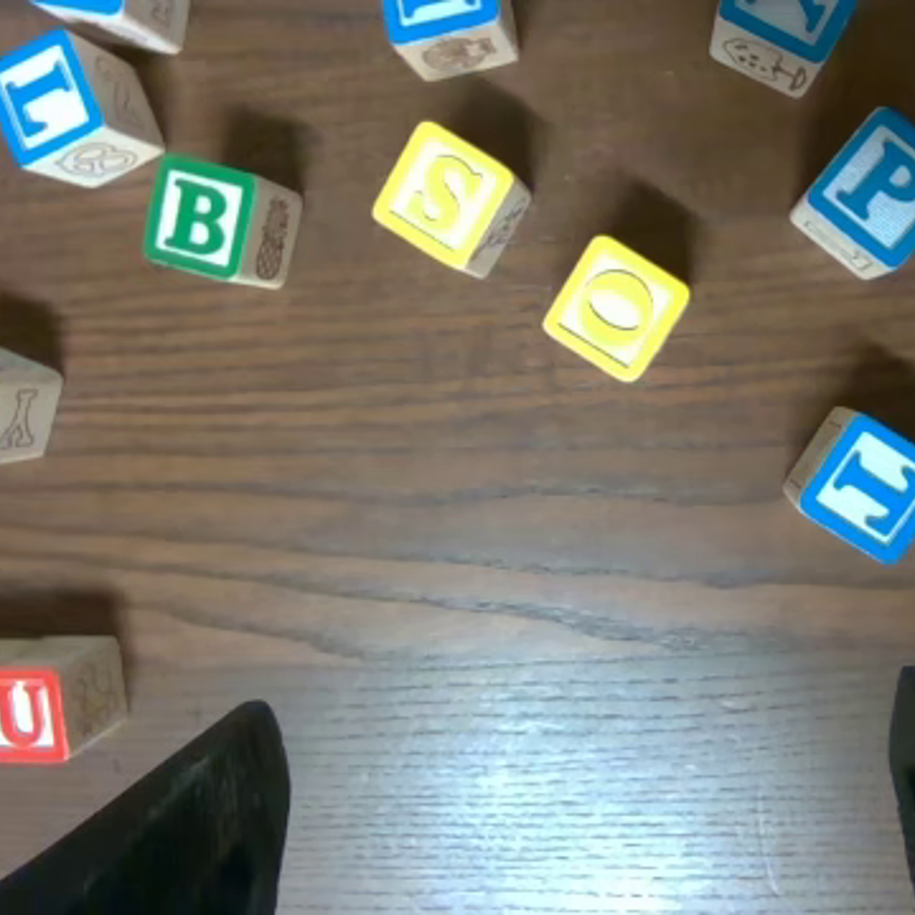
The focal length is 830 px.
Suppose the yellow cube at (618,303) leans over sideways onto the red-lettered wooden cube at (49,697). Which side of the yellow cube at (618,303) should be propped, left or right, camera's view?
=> Left
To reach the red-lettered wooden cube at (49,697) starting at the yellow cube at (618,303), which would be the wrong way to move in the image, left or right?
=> Right
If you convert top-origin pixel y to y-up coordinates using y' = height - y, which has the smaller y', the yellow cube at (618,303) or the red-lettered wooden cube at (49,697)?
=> The red-lettered wooden cube
